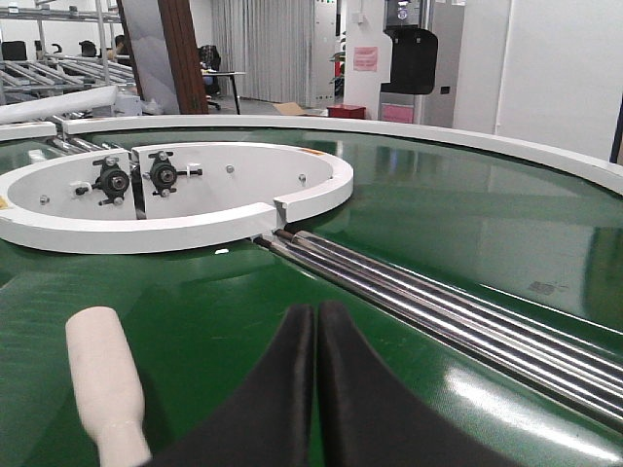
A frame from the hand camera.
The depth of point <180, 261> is 60.8cm.
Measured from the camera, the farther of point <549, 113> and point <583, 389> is point <549, 113>.
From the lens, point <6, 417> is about 35.3cm away.
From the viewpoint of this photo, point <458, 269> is 60.2cm away.
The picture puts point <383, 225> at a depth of 75.2cm.
